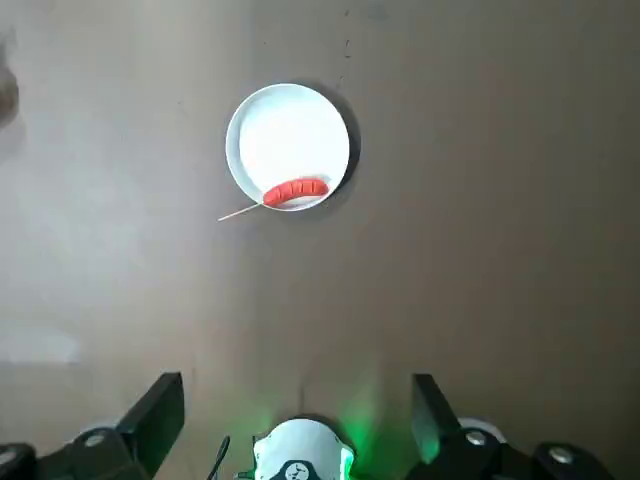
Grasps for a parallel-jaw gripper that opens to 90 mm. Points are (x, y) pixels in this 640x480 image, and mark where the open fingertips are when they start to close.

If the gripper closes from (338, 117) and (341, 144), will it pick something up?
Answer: No

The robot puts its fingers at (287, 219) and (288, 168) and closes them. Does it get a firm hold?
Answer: Yes

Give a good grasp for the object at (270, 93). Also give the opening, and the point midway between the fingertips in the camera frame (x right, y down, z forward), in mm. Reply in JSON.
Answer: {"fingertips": [[292, 172], [302, 214]], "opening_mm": 68, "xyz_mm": [-37, -75, 602]}

